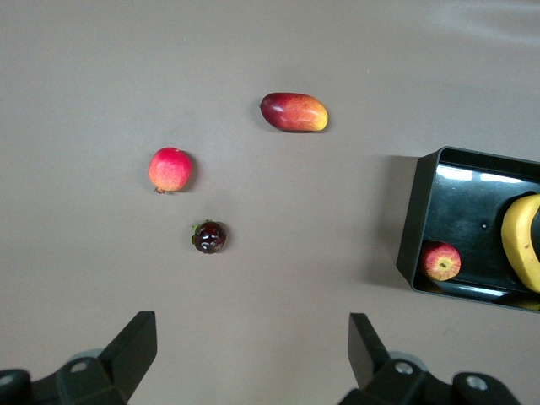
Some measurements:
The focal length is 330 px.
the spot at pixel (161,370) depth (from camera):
67 centimeters
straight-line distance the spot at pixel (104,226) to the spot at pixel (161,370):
32 centimeters
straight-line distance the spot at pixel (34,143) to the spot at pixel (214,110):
37 centimeters
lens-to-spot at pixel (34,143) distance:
64 centimeters
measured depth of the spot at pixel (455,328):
64 centimeters
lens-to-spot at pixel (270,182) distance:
63 centimeters
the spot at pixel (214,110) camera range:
62 centimeters
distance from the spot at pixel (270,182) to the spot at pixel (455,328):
47 centimeters
